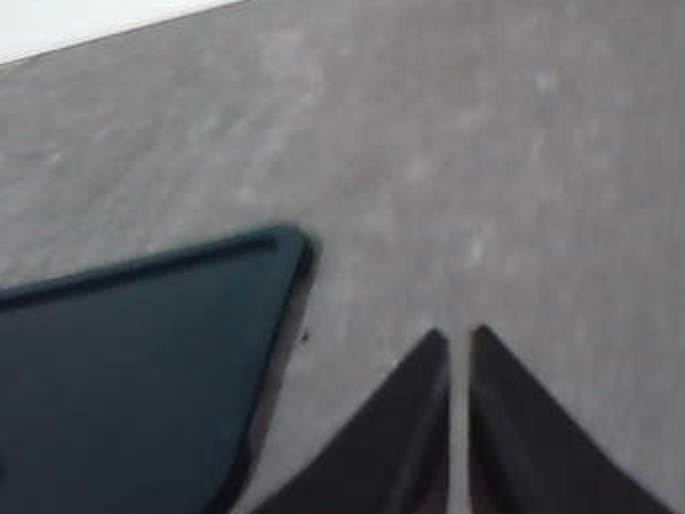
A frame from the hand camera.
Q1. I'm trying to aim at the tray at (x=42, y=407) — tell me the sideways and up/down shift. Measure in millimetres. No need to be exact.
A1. Depth aside, aligning with the tray at (x=42, y=407) needs a move of 164 mm to the left and 156 mm down.

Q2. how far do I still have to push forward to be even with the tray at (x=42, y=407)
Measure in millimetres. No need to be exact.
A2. Moving straight along its axis, the tool tip reaches the level of the tray at (x=42, y=407) after 193 mm.

